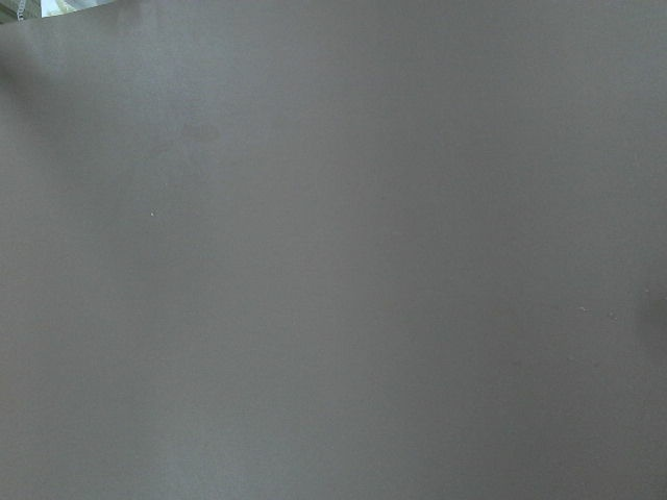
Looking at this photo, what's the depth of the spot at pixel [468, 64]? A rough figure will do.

16 in

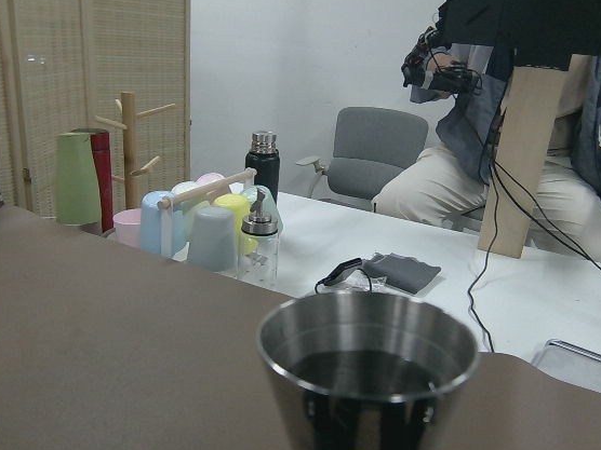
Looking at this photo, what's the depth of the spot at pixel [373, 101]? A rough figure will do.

96 in

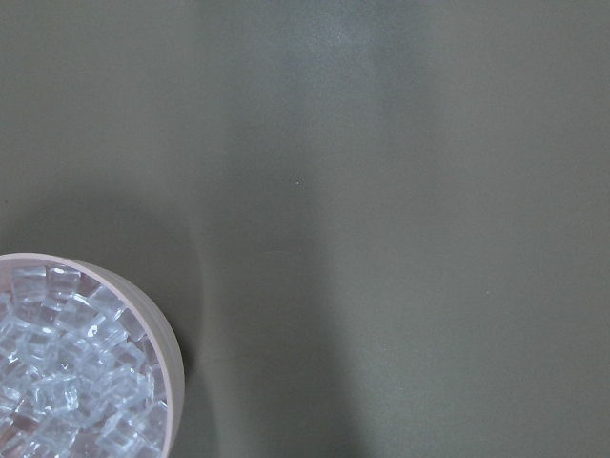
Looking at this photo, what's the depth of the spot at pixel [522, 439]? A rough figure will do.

14 in

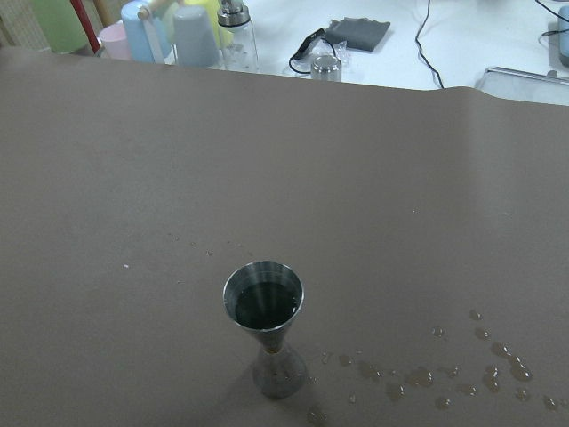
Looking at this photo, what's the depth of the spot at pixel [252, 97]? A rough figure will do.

23 in

